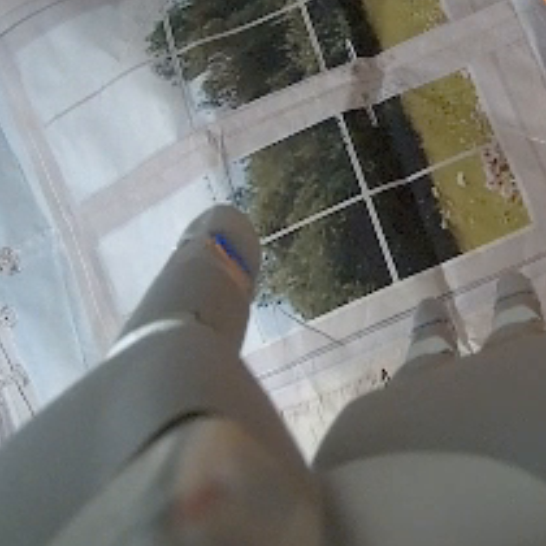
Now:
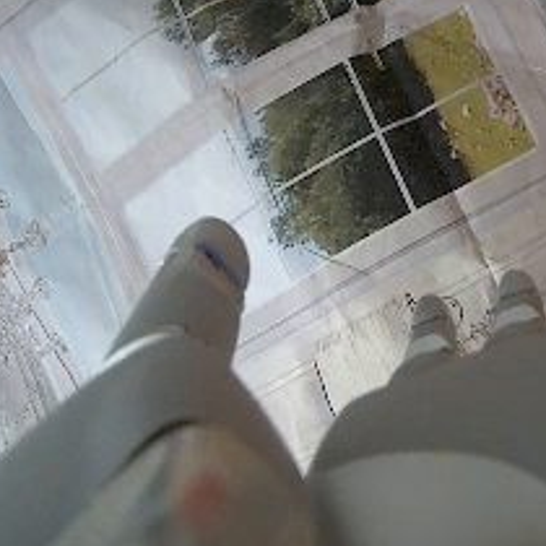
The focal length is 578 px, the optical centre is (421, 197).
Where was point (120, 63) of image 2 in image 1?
[107, 94]
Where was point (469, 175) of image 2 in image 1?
[458, 248]
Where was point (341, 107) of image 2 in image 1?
[330, 164]
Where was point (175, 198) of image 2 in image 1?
[151, 240]
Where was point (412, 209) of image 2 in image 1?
[395, 279]
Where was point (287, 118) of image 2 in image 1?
[272, 169]
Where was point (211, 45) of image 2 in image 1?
[201, 85]
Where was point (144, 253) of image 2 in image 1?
[115, 291]
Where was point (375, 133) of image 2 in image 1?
[363, 195]
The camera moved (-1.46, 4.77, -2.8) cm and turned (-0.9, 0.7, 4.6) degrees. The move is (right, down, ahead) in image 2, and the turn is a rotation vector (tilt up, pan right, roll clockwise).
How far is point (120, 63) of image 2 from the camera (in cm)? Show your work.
Same point in image 1: (107, 94)
Lens distortion: small, but non-square pixels can throw off triangulation
Depth by eye ~ 57.3 cm
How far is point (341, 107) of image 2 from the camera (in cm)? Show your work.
Same point in image 1: (330, 164)
Lens distortion: small, but non-square pixels can throw off triangulation
Depth by eye ~ 52.9 cm
